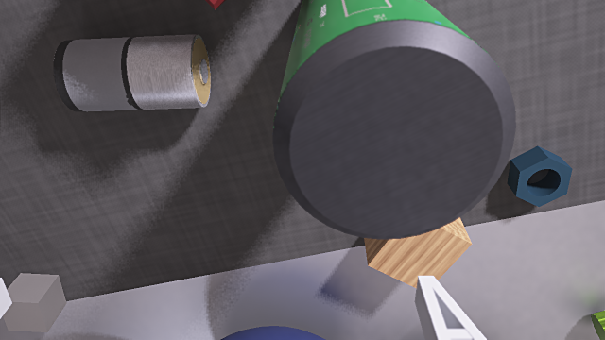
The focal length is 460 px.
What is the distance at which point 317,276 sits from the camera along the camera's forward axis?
0.292 metres

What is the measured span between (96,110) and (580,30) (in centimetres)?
22.7

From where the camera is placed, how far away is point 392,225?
0.356 feet

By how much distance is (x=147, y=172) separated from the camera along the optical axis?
26.0cm

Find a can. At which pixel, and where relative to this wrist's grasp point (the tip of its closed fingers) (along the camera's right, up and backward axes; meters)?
(389, 118), offset (0.040, 0.039, 0.016)

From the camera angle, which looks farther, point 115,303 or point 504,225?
point 115,303

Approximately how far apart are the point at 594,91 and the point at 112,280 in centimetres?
29.7

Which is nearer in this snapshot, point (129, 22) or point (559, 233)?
point (129, 22)

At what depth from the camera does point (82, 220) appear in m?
0.278

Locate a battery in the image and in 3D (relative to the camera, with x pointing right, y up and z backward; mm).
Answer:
(132, 73), at (-73, 42, -199)

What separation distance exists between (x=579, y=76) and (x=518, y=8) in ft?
0.157

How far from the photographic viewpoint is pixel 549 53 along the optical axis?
0.220 meters

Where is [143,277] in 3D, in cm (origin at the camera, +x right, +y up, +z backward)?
(-10.2, -6.9, -29.8)

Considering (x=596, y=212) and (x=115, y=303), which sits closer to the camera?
(x=596, y=212)

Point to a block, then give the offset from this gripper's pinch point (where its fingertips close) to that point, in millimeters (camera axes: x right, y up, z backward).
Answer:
(419,253), offset (83, -15, -129)

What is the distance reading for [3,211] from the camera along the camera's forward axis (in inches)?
10.88

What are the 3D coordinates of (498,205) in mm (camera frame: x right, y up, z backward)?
(111, -20, -262)

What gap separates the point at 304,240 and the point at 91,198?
0.127 metres

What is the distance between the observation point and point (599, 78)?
225 millimetres

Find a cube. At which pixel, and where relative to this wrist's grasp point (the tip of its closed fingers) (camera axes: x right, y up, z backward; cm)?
(34,302), offset (-13.8, -5.1, -16.6)

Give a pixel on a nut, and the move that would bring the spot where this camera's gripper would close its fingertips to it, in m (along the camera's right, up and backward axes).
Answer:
(544, 186), offset (0.152, 0.020, -0.136)

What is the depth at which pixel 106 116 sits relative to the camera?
0.801 ft
